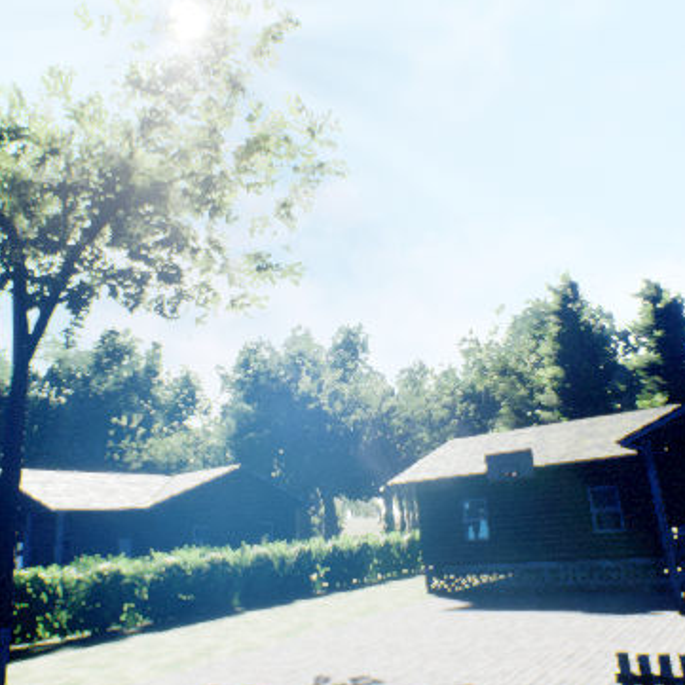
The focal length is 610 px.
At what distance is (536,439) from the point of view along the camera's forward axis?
25.7 metres

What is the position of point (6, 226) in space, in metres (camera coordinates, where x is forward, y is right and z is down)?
(21.82, -11.75, -4.02)

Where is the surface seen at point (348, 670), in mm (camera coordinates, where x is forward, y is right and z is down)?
(12151, 141, 6641)

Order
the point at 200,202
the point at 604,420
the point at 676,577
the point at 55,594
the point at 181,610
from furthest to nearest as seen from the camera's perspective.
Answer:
the point at 604,420 > the point at 181,610 > the point at 55,594 > the point at 200,202 > the point at 676,577

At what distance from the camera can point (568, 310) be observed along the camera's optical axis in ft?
182

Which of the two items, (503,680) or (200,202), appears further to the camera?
(200,202)

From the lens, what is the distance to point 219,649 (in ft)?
51.7

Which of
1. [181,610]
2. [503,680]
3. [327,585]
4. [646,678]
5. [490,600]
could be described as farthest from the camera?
[327,585]

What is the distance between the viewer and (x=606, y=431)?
77.7ft

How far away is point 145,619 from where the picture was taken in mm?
23107

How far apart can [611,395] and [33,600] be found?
4757 centimetres

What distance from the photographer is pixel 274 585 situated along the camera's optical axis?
2706cm

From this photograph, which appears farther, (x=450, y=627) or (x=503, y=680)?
(x=450, y=627)

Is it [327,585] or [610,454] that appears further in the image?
[327,585]

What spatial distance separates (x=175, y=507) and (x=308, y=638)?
16.0m

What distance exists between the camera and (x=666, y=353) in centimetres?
5515

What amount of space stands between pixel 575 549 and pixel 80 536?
25.5 metres

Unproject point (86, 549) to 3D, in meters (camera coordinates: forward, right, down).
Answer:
(32.54, -13.50, 11.04)

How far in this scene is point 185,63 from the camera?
19.7 metres

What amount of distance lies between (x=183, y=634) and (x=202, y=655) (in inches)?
167

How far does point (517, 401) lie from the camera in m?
77.9

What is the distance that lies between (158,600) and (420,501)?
10.9 metres

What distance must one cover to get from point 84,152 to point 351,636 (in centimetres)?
1750
